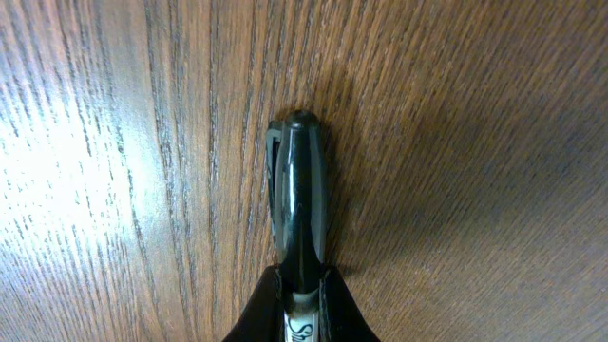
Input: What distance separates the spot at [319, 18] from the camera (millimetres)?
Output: The depth is 61 mm.
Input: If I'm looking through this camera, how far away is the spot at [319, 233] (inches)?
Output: That's 3.0 in.
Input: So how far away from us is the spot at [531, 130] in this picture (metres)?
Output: 0.076 m, roughly.
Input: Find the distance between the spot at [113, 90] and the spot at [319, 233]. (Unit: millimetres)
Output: My estimate is 57 mm.
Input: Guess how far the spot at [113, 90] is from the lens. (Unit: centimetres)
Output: Looks like 6.7 cm.
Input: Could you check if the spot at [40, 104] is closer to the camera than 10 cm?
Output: Yep.
